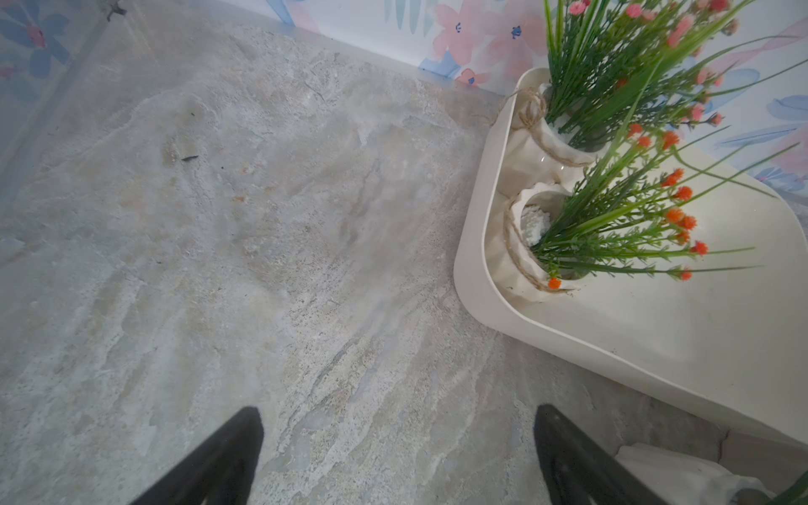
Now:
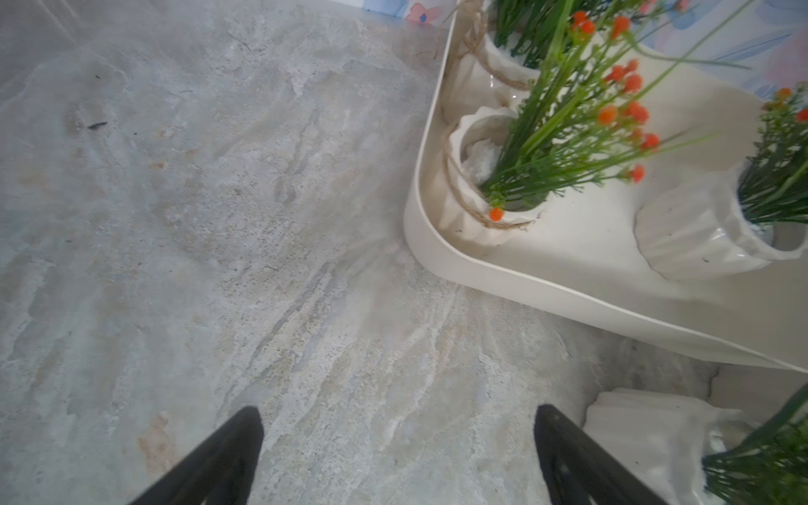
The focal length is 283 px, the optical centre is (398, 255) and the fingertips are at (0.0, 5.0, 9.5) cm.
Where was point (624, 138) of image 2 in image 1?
[672, 236]
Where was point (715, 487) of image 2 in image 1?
out of view
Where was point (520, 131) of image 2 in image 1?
[573, 209]
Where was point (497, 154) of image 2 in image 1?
[546, 221]
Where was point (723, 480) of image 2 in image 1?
out of view
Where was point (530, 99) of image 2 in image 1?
[584, 184]
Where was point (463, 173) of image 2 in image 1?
[523, 241]
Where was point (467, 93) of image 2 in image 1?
[517, 161]
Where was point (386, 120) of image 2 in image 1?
[438, 173]
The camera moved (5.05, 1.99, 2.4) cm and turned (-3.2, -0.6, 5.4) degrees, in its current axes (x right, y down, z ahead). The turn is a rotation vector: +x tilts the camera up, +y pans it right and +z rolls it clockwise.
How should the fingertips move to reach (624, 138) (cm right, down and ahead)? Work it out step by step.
In image 1: (672, 236)
Lens distortion: small, but non-square pixels can throw off triangulation
Depth ≈ 14.3 cm
Right of the camera ≈ 11.5 cm
Down from the camera ≈ -5.6 cm
Offset = (right, down, depth) − fingertips = (11.5, -5.6, 14.3) − (0.0, 5.0, 9.5) = (11.5, -10.6, 4.8) cm
If I closed now, would that point be between the fingertips? no
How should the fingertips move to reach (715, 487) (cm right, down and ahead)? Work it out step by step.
In image 1: out of view, so can't triangulate
Depth ≈ 17.7 cm
Right of the camera ≈ 19.9 cm
Down from the camera ≈ 13.6 cm
Offset = (right, down, depth) − fingertips = (19.9, 13.6, 17.7) − (0.0, 5.0, 9.5) = (19.9, 8.6, 8.2) cm
If I closed now, would that point be between the fingertips? no
